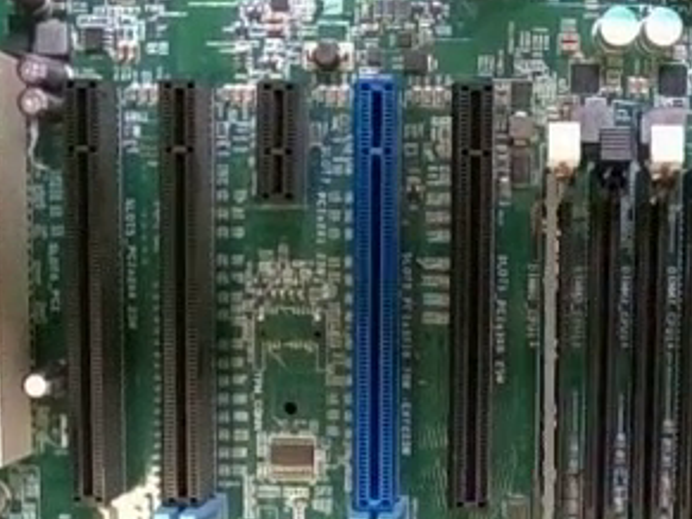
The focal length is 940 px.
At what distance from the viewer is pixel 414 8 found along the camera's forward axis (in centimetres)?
20.3

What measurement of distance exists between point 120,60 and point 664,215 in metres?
0.120

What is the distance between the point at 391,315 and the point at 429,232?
0.020m

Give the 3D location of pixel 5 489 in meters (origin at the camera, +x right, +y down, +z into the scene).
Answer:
(-0.075, 0.051, 0.214)

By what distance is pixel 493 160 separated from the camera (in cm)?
19.7

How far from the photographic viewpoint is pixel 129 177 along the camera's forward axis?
8.30 inches

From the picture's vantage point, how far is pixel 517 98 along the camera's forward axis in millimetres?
200

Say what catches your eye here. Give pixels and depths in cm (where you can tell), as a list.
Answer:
- ram (550,386)
- green motherboard (284,386): 20.7 cm
- blue socket (374,305): 19.8 cm

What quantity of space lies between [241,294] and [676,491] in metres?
0.104

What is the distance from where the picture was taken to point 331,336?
206 millimetres

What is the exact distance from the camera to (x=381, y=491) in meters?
0.192

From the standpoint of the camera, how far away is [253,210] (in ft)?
0.681

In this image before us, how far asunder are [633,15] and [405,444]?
102 mm

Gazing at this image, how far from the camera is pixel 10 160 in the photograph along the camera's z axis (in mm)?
204

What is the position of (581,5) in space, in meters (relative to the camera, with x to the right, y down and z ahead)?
(0.050, -0.054, 0.199)
